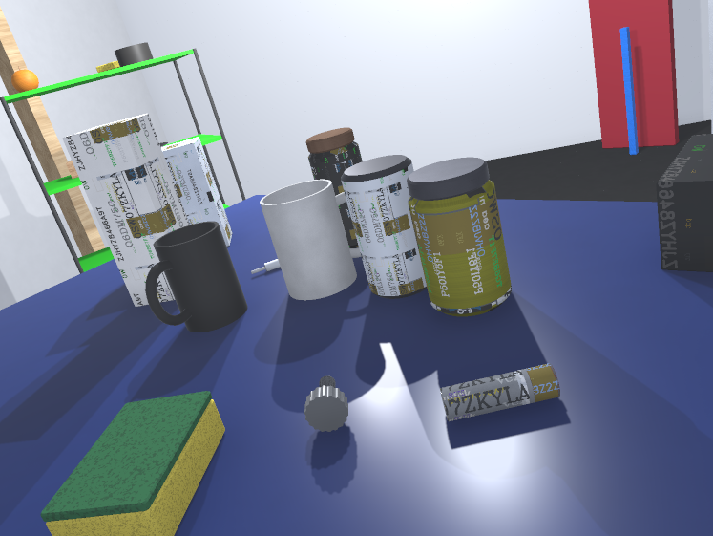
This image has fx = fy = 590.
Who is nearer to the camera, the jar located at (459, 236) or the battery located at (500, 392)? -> The battery.
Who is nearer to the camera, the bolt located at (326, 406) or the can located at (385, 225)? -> The bolt.
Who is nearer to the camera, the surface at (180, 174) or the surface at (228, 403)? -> The surface at (228, 403).
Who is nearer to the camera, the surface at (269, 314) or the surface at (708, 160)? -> The surface at (708, 160).
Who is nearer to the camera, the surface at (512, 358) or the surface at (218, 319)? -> The surface at (512, 358).
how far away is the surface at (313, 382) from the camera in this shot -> Around 450 mm.
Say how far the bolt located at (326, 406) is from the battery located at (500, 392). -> Around 111 mm.
